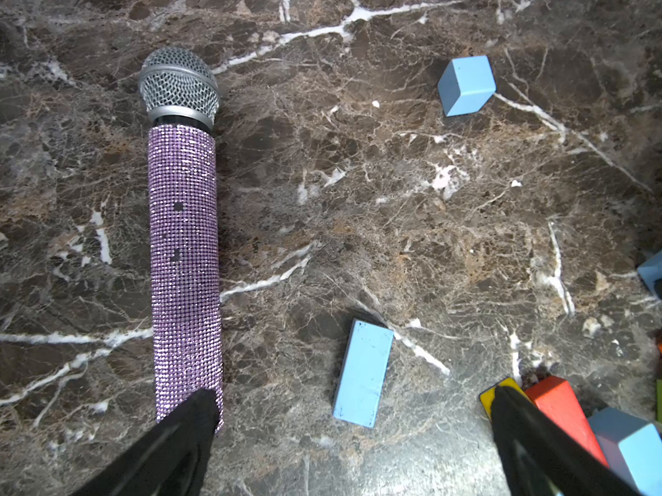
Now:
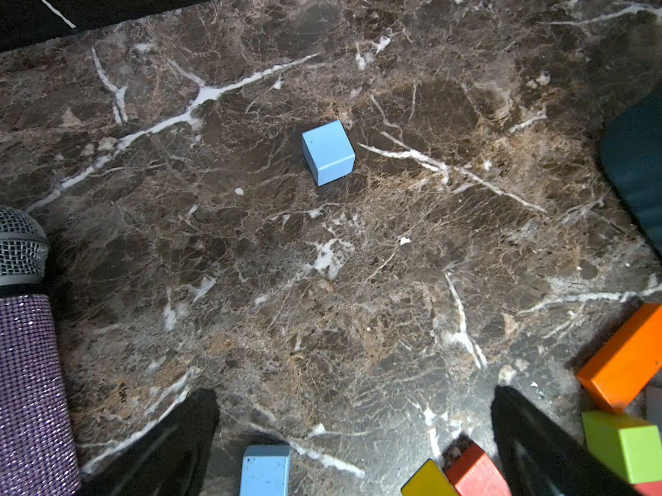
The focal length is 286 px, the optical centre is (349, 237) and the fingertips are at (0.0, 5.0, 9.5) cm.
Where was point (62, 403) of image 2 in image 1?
[217, 232]
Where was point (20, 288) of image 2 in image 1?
[203, 127]
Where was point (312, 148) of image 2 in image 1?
[458, 74]
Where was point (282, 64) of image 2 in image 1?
[429, 3]
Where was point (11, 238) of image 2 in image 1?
[207, 82]
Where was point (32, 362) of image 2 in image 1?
[207, 187]
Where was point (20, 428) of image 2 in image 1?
[196, 234]
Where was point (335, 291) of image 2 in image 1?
[447, 210]
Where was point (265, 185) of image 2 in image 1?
[399, 104]
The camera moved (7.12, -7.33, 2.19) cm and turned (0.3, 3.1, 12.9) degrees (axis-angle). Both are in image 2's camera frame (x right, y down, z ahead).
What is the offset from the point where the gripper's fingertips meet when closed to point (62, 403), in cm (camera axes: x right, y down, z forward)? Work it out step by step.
In image 1: (217, 232)
Lens distortion: small
With the camera's turn undone = (217, 232) rotated by (-0.3, -3.1, -12.9) degrees = (200, 266)
Parallax in x = 200 - 62 = 138 px
Pixels from centre = 200 - 349 = -149 px
Depth = (focal length · move right - pixels from centre · move ahead) / parallax = (286 · 7.12 - (-149) · 2.19) / 138 = (2036.32 - (-326.31)) / 138 = 2362.63 / 138 = 17.1 cm
Right of the camera ≈ -17.3 cm
Down from the camera ≈ 9.3 cm
From the fingertips = (right, down, depth) - fingertips = (-17.3, 9.3, 17.1) - (0.0, 5.0, 9.5) = (-17.3, 4.3, 7.6) cm
Between the fingers? no
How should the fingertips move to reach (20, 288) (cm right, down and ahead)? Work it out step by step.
In image 1: (203, 127)
Lens distortion: small
With the camera's turn undone = (203, 127) rotated by (-0.3, -3.1, -12.9) degrees = (162, 163)
Parallax in x = 162 - 20 = 142 px
Pixels from centre = 162 - 349 = -187 px
Depth = (focal length · move right - pixels from centre · move ahead) / parallax = (286 · 7.12 - (-187) · 2.19) / 142 = (2036.32 - (-409.53)) / 142 = 2445.85 / 142 = 17.2 cm
Right of the camera ≈ -20.0 cm
Down from the camera ≈ 2.9 cm
From the fingertips = (right, down, depth) - fingertips = (-20.0, 2.9, 17.2) - (0.0, 5.0, 9.5) = (-20.0, -2.1, 7.7) cm
Between the fingers? no
